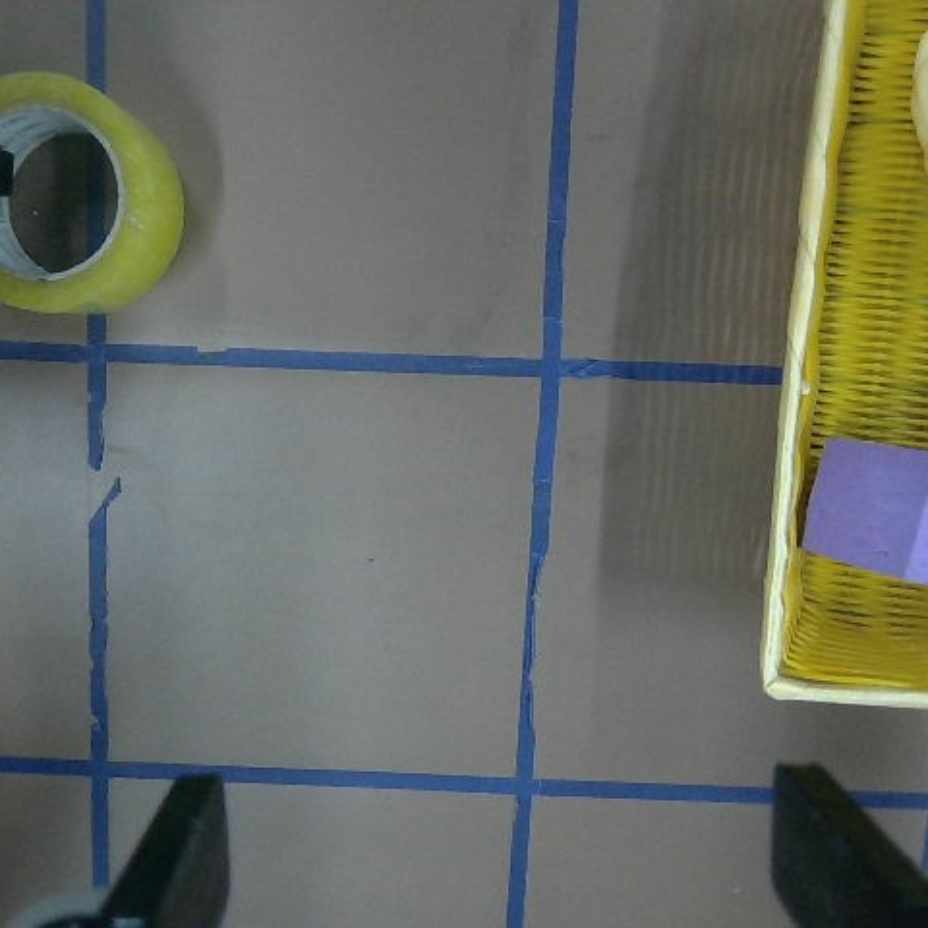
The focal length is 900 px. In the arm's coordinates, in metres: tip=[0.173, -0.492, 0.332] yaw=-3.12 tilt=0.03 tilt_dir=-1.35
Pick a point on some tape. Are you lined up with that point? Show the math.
Tape: at (29, 107)
Spot straight below the gripper: (459, 529)
Error right in the image ≈ -0.197 m
Error up in the image ≈ 0.213 m
Image right, in the arm's axes = (cos(yaw), sin(yaw)) = (cos(-3.12), sin(-3.12)) = (-1.000, -0.022)
Image up, in the arm's axes = (-sin(yaw), cos(yaw)) = (0.022, -1.000)
Move = error right × image right + error up × image up = -0.197 × (-1.000, -0.022) + 0.213 × (0.022, -1.000) = (0.202, -0.209) m
Goal = tip + move = (0.173, -0.492) + (0.202, -0.209) = (0.375, -0.701) m
Distance to move = √(0.202² + (-0.209)²) = 0.291 m
Lined up (within 0.02 m)? 0.291 ≥ 0.02, so no
